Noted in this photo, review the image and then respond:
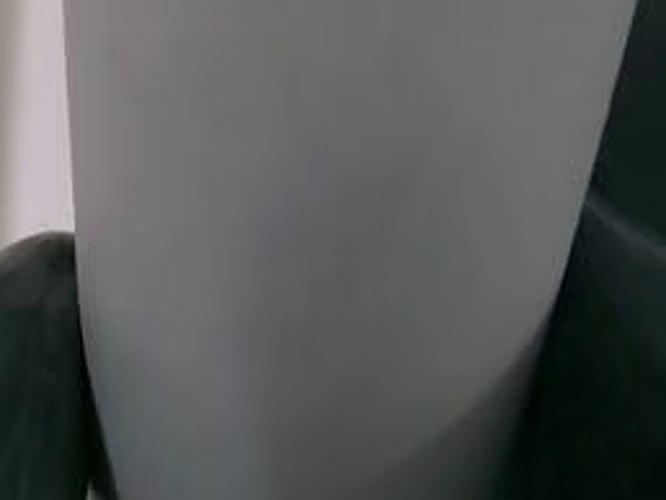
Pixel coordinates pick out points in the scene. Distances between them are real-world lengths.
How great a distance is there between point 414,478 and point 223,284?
0.02m

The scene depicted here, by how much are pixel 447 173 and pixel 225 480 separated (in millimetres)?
26

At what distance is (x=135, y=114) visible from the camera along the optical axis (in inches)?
2.34

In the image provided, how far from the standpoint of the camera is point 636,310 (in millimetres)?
70

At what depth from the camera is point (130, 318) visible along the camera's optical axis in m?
0.07

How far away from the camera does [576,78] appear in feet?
0.20

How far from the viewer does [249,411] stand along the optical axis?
2.62 inches

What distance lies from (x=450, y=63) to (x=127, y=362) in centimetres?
2.9

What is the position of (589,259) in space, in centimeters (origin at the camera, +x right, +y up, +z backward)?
(1.7, 0.0, -7.4)

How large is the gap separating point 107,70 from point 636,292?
0.120 feet

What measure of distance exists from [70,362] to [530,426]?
33 mm

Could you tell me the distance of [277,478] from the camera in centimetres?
6.9

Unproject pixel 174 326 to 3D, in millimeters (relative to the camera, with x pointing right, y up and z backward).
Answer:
(-10, -5, -65)

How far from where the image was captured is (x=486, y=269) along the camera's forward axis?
0.06 m

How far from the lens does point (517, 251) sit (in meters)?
0.07

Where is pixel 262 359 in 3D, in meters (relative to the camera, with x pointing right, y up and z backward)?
(-0.004, -0.007, -0.064)

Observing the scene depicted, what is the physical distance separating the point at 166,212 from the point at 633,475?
3.3 centimetres

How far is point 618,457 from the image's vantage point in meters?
0.07
